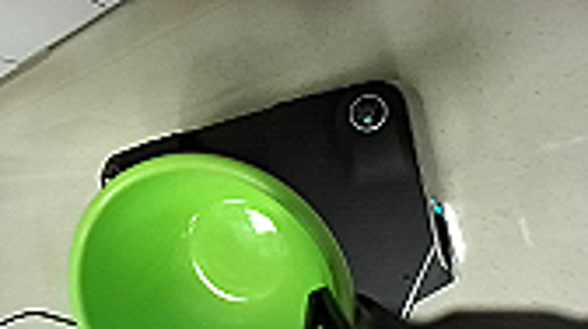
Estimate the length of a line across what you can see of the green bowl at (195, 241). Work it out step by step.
Actual size ≈ 12.6 cm
Edge pixels: (75, 241), (334, 241)
Size in the image = 334 − 75 = 259 px
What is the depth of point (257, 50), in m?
0.85
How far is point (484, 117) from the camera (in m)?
0.64
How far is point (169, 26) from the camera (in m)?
0.96
